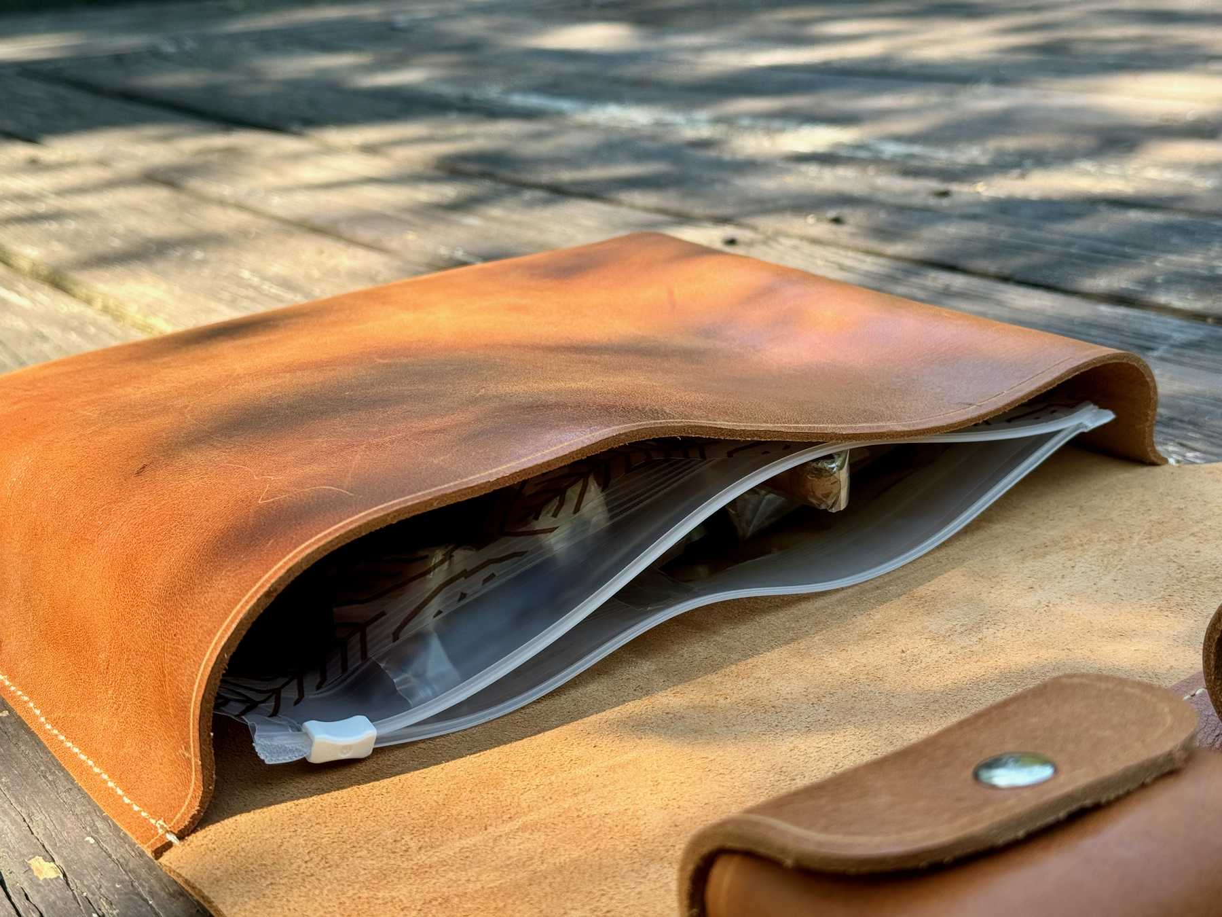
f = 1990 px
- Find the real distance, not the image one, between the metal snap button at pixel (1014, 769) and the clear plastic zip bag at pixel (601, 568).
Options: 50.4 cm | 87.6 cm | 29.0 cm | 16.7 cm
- 16.7 cm
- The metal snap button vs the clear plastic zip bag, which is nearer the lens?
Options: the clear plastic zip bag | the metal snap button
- the metal snap button
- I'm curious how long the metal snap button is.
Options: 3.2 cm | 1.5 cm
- 1.5 cm
